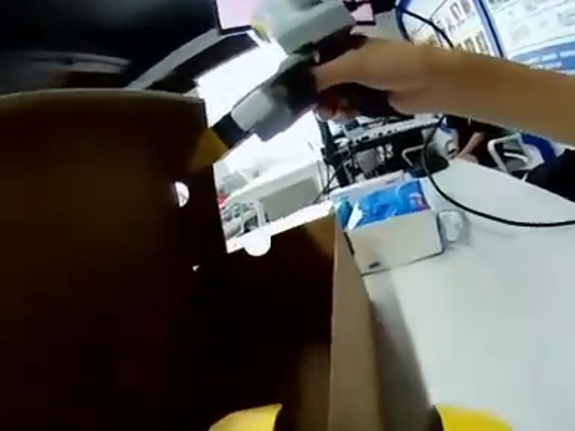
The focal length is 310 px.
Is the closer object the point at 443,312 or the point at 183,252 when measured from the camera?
the point at 443,312

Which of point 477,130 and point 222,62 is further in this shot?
point 222,62

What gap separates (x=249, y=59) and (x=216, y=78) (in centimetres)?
53.0

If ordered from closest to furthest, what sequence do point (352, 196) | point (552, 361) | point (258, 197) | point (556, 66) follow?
1. point (552, 361)
2. point (352, 196)
3. point (556, 66)
4. point (258, 197)

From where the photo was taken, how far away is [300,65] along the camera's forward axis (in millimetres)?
205

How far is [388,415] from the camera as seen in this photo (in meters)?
0.152

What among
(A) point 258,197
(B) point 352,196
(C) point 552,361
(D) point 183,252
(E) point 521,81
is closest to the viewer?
(C) point 552,361

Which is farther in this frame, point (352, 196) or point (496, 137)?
point (496, 137)

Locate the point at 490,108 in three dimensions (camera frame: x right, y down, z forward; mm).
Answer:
(148, -91, 193)

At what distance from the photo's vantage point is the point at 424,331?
0.678 ft

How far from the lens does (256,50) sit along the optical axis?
389.1cm

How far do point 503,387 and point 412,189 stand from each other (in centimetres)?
25.9

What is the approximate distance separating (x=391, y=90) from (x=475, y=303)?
182mm

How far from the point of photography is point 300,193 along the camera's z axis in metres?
2.530

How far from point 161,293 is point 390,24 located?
14.587ft

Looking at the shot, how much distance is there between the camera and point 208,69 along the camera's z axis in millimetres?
4087

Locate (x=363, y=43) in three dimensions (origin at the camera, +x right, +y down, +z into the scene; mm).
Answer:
(50, -134, 208)

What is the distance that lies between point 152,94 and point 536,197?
0.435m

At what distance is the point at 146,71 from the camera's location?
3555 mm

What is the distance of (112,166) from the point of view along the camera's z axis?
17.3cm

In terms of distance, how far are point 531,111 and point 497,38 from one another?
2.275m

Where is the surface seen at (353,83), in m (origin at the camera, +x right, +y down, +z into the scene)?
(0.049, -0.111, 0.237)

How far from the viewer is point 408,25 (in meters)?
3.253
